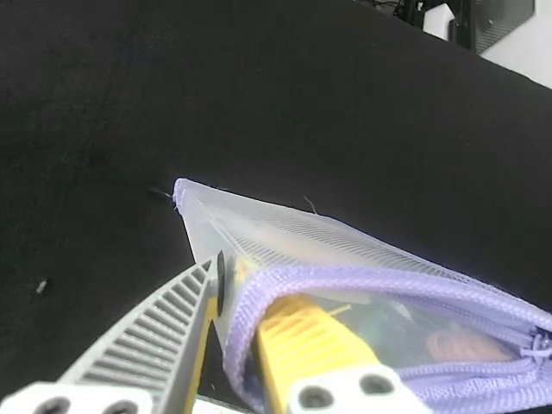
(1) Now find how far the surface at (307, 366) is from the surface at (294, 91). [cm]
Solution: 29.6 cm
(2) Now find how far the surface at (509, 97) is from the surface at (374, 400). [cm]
Solution: 44.4 cm
(3) Now find how far the surface at (173, 77) is from the surface at (36, 232). [cm]
Solution: 15.6 cm
(4) Say whether the surface at (36, 232) sits closer to the lens than the surface at (173, 77) does. (yes/no)
Solution: yes
(5) So how far away from us is the surface at (307, 366) in this picture, in cm?
Solution: 8.4 cm
